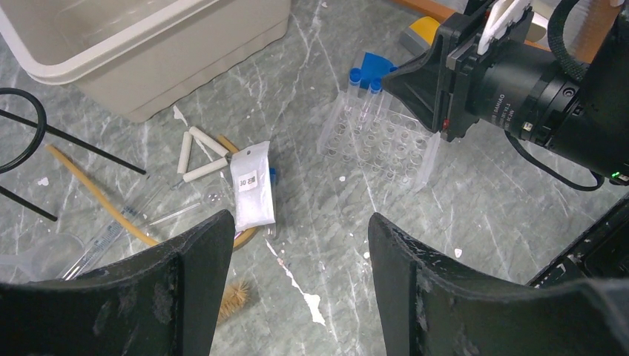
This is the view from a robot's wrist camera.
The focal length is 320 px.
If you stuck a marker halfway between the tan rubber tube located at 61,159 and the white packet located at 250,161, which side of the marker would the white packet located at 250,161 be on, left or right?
Right
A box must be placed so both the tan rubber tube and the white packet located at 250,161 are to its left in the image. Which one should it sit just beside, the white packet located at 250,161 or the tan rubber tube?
The white packet
